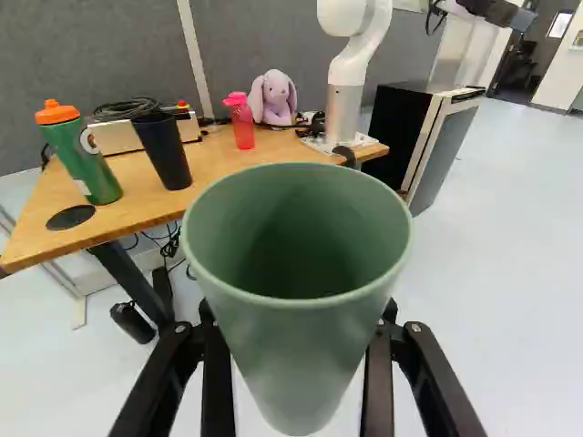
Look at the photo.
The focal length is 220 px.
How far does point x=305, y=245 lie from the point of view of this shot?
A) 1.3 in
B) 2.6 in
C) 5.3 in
C
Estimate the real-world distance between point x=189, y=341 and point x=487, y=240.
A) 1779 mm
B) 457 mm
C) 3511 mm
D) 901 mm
A
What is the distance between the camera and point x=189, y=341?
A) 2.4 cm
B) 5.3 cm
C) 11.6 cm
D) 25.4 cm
C
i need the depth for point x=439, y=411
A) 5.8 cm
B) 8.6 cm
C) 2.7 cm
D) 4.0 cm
B
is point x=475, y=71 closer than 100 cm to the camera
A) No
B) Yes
A
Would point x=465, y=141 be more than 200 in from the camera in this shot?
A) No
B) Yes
A
